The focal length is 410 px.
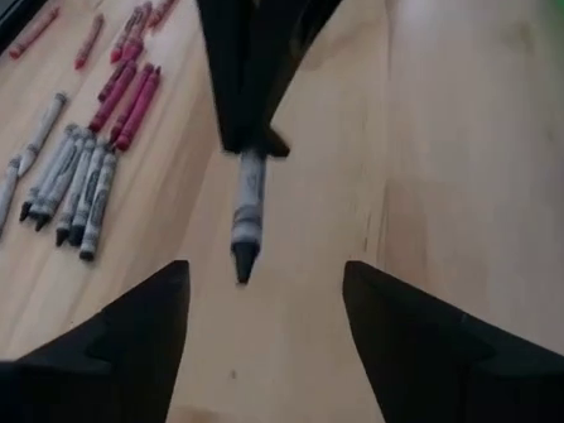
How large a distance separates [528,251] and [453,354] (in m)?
0.165

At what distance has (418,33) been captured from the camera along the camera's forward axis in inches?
12.42

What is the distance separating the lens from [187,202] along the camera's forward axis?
24.9 cm

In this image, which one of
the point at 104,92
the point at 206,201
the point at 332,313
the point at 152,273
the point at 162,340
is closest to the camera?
the point at 162,340

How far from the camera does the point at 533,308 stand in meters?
0.190

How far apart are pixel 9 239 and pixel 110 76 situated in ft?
0.554

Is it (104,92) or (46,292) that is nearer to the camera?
(46,292)

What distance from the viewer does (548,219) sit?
215 millimetres

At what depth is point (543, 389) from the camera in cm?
5.2

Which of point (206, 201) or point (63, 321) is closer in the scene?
point (63, 321)

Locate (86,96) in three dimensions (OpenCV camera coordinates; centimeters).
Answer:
(-16.7, -9.8, 33.2)

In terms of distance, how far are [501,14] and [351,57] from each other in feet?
0.366

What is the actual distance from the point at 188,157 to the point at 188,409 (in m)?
0.158

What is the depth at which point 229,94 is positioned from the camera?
0.123 metres

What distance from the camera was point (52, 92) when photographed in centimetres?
34.3

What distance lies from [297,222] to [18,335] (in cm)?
16.6

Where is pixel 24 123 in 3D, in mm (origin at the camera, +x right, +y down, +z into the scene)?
(-218, -75, 323)

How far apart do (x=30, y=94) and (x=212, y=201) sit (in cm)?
23.3

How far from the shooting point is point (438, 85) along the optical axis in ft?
0.921

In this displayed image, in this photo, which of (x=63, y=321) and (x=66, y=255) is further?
(x=66, y=255)

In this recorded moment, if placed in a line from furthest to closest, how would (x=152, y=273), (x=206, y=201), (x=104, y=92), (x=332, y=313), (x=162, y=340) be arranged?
(x=104, y=92) > (x=206, y=201) > (x=152, y=273) > (x=332, y=313) > (x=162, y=340)

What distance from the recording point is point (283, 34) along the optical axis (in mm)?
117

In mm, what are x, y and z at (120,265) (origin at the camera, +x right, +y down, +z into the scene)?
(-94, 31, 228)
